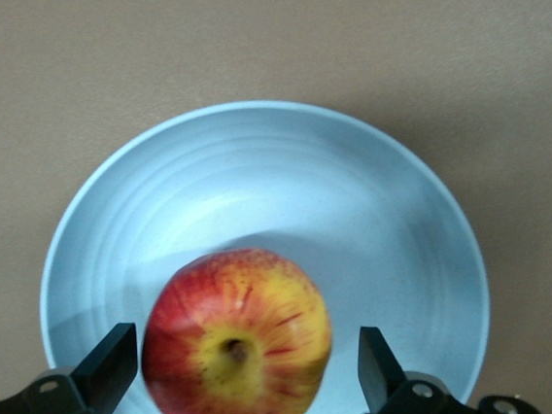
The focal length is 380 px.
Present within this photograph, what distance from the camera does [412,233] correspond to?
0.579 ft

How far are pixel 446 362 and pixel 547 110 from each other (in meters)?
0.129

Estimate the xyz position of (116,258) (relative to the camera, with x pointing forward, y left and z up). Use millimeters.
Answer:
(178, 76, -25)

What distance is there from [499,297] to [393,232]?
0.071m

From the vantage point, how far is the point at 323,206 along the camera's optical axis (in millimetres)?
179

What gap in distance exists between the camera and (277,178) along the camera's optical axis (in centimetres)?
17.6

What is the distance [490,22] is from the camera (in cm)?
17.0

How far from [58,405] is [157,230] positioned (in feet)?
0.305

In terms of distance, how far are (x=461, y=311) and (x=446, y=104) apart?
0.319ft

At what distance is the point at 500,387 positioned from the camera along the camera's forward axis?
0.204 meters

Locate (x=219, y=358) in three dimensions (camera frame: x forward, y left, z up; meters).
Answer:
(0.133, 0.020, -0.054)

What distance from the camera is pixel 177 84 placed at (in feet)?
0.577

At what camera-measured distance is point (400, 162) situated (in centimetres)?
16.2

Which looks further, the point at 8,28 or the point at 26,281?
the point at 26,281

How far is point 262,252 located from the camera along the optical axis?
5.94 inches

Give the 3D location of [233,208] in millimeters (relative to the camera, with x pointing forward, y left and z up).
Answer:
(180, 20, -1)

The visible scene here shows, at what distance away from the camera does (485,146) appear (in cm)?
18.1

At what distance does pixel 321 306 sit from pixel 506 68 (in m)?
0.140

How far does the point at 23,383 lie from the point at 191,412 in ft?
0.445

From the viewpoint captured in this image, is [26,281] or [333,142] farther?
[26,281]
